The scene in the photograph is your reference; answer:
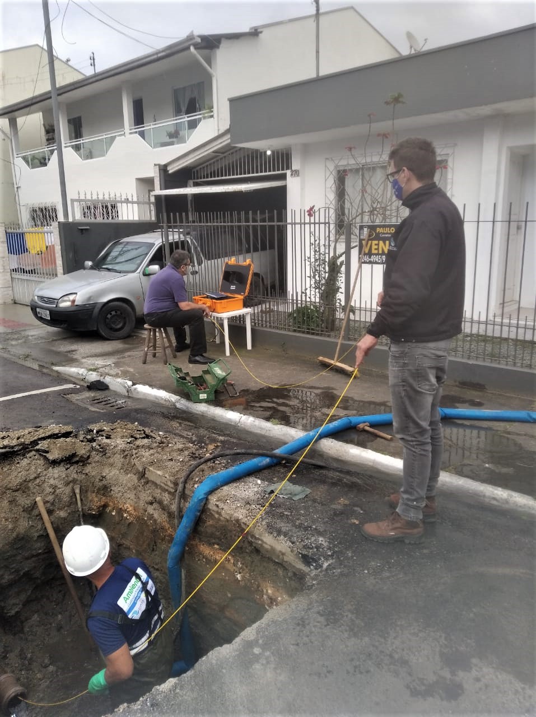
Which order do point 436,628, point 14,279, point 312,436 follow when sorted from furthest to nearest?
point 14,279
point 312,436
point 436,628

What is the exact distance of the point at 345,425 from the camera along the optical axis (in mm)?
5000

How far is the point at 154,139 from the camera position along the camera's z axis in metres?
16.3

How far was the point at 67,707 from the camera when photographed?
3658 millimetres

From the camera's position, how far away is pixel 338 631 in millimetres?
2518

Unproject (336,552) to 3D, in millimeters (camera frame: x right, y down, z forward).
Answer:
(404, 1148, 3178)

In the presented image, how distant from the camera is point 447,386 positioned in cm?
634

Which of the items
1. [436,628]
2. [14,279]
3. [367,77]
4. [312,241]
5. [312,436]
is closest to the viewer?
[436,628]

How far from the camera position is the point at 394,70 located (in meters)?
7.96

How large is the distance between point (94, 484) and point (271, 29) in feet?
50.2

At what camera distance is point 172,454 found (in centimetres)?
471

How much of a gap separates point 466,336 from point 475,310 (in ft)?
4.11

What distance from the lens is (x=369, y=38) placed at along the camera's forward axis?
18.3 meters

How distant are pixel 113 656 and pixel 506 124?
8.19 m

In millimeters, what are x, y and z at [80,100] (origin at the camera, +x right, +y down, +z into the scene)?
(-7542, -10368, 21594)

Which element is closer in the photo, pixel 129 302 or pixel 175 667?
pixel 175 667

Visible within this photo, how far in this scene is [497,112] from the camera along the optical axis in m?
7.55

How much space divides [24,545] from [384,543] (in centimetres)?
299

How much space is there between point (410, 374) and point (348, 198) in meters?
7.39

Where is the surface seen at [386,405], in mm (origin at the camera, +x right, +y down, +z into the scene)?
(1286, 509, 5848)

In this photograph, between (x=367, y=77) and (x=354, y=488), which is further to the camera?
(x=367, y=77)

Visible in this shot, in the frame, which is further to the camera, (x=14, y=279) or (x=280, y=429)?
(x=14, y=279)

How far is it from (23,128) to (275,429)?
81.8 feet
